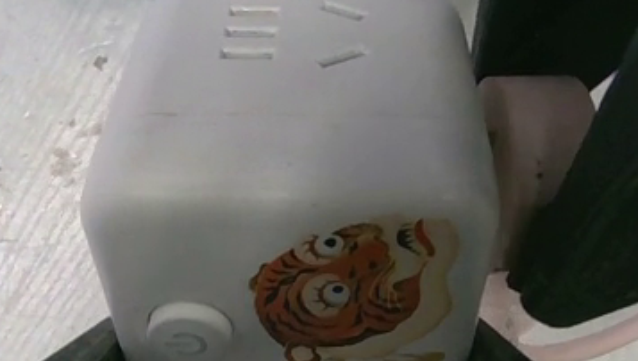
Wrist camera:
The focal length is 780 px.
Prompt: What's the distance to the point at (465, 6) from the camera position?
Response: 254 mm

Prompt: Is the point at (86, 43) farther from the camera than the point at (467, 301), or is it the other way around?
Response: The point at (86, 43)

Prompt: the camera and the point at (22, 161) more than 120 mm apart? Reply YES or NO.
Response: YES

